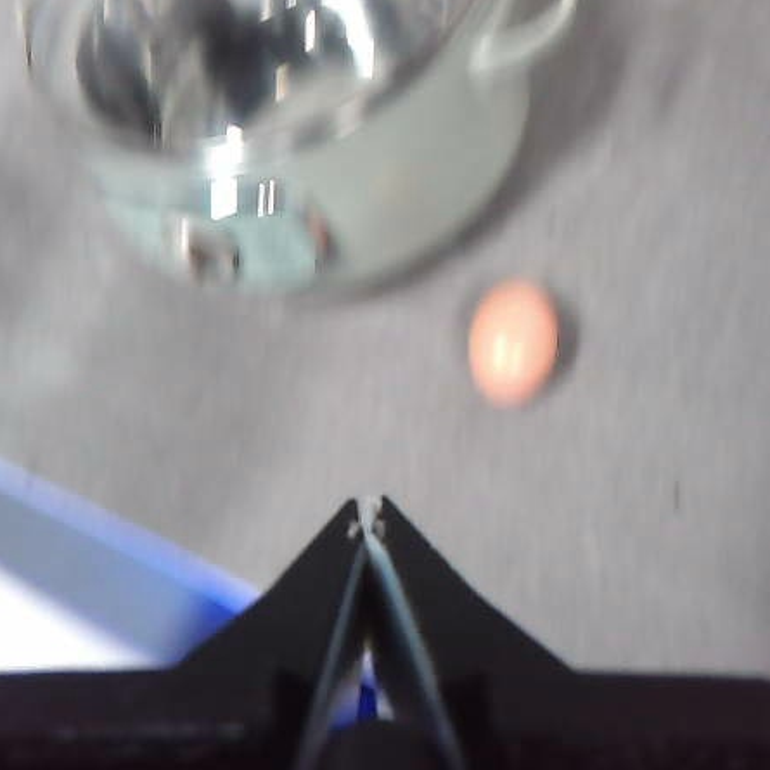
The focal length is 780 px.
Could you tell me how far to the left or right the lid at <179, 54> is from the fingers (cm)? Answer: 11.5 to the left
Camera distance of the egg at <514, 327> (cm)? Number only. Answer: 37.3
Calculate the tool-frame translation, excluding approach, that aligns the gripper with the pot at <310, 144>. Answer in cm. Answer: 2.4 to the left / 4.1 up
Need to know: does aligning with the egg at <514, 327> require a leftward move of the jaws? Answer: nope
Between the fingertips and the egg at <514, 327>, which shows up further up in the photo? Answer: the egg at <514, 327>
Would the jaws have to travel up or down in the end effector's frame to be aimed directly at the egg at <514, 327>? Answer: down
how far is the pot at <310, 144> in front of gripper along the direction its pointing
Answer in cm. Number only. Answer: 22.4
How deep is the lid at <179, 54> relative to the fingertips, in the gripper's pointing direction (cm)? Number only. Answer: 40.2
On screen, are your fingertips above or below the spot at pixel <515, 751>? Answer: above
